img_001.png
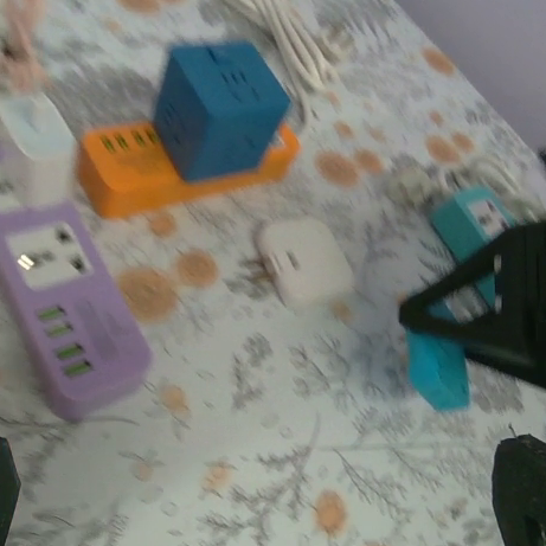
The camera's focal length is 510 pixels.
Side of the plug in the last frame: left.
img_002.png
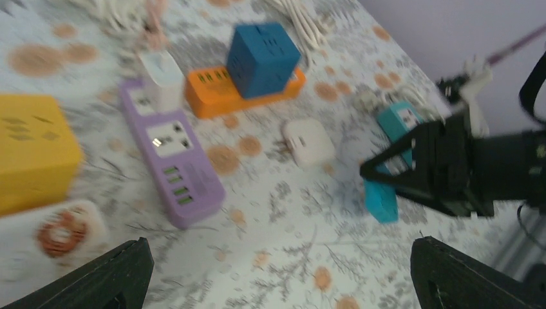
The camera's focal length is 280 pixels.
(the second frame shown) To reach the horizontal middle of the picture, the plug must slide right.
